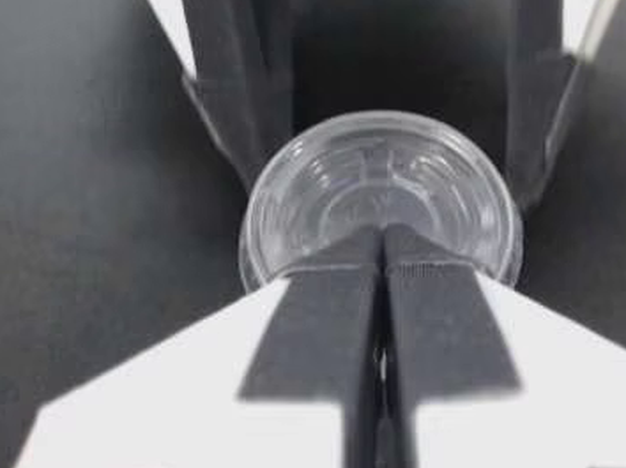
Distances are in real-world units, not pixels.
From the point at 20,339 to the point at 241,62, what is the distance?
7.0 cm

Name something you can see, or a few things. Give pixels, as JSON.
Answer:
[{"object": "cup", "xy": [379, 179]}]

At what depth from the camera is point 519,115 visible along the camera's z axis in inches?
6.56

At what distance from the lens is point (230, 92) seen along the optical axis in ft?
0.58

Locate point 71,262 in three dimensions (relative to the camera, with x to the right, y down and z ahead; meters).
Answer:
(-0.045, 0.005, 0.214)

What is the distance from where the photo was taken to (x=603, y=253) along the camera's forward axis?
20.7cm

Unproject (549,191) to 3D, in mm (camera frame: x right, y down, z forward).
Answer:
(45, -8, 215)

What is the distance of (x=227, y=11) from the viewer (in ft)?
0.56

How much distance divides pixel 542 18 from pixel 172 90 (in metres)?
0.10

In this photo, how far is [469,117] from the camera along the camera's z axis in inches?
8.82

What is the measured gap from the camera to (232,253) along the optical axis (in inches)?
8.38

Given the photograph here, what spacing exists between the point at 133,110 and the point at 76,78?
0.59 inches

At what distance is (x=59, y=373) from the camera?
0.668 feet

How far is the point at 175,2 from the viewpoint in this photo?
0.17 meters
